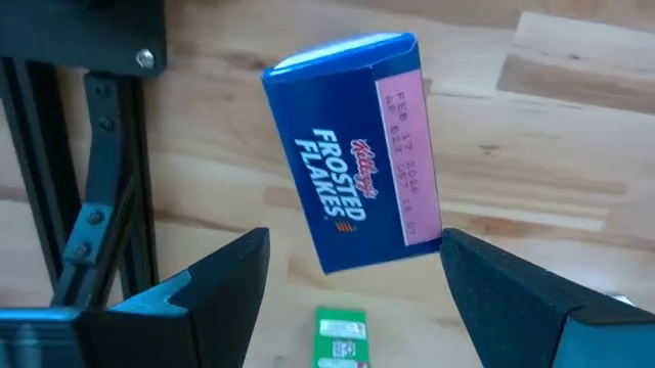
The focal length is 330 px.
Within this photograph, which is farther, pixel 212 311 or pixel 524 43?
pixel 524 43

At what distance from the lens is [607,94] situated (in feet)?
0.665

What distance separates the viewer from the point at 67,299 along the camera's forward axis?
0.589ft

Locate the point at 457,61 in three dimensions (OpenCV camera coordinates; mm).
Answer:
(76, -74, 196)

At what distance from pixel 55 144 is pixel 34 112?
2.3 cm

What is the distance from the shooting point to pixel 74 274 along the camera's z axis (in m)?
0.182

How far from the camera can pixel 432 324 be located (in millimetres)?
288

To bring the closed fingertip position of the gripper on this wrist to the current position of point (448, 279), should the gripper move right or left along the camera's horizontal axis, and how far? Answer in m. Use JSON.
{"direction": "right", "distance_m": 0.026}

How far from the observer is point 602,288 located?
0.268 metres

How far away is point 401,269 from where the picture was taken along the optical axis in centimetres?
26.3

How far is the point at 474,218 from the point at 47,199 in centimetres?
29.2

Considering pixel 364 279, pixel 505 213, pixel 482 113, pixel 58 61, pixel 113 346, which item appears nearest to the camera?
pixel 113 346

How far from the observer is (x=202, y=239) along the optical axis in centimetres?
25.4

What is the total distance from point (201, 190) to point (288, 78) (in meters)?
0.175

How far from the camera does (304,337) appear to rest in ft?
0.974

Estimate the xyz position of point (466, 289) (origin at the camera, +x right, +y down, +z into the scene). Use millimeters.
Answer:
(37, 28, 90)

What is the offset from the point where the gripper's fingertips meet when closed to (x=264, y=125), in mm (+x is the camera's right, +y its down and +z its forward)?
(-52, -59, 106)

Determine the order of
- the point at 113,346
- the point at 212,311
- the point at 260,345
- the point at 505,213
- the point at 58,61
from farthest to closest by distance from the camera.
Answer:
the point at 260,345, the point at 505,213, the point at 58,61, the point at 212,311, the point at 113,346

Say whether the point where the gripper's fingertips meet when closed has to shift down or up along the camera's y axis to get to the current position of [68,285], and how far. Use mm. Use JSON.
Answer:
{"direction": "down", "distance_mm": 35}

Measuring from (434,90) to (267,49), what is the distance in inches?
4.09

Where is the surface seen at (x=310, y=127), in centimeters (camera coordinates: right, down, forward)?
(-0.5, -1.6, 8.9)

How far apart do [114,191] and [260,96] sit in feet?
0.336

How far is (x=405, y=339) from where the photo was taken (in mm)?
296

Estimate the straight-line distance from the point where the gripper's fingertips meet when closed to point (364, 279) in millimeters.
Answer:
169

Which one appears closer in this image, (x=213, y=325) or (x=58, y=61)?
(x=213, y=325)

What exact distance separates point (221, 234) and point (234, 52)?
0.431ft

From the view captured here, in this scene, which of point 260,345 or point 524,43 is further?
point 260,345
